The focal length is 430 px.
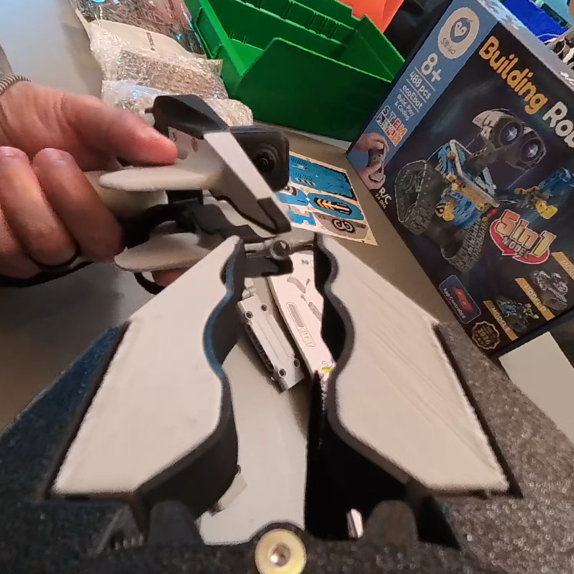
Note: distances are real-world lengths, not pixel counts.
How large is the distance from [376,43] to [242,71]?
310mm

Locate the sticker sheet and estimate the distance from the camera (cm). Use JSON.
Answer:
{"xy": [319, 203], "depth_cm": 48.3}

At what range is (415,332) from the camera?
0.092 meters

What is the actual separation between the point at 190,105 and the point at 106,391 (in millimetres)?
159

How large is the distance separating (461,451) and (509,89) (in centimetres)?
43.8

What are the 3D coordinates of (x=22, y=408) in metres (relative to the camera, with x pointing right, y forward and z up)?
(-0.138, 0.222, -0.063)

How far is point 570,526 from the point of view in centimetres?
5.9

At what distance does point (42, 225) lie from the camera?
19.1 centimetres

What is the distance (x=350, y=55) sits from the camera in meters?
0.699

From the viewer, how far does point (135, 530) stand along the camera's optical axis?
64 mm

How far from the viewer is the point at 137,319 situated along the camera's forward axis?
0.316 ft

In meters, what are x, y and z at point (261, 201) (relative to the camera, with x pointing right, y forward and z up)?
(-0.010, 0.155, 0.031)

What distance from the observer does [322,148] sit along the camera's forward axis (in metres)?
0.565

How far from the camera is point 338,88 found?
0.516 m
